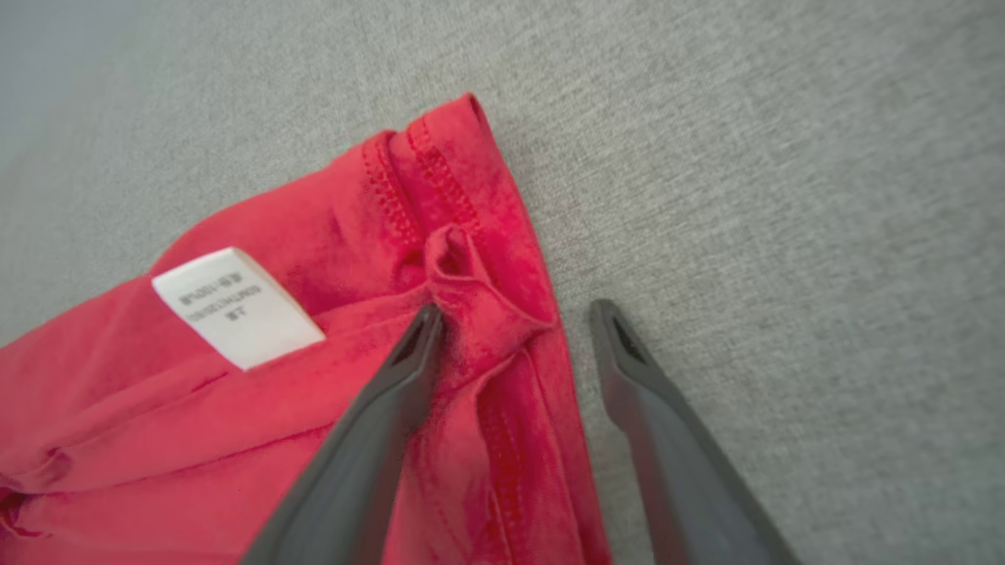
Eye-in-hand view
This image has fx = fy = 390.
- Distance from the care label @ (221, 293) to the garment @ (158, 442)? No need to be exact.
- 8 centimeters.
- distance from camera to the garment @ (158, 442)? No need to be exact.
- 13 centimeters.
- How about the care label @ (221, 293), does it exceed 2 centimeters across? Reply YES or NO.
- YES.
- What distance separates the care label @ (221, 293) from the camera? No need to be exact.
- 9 centimeters.
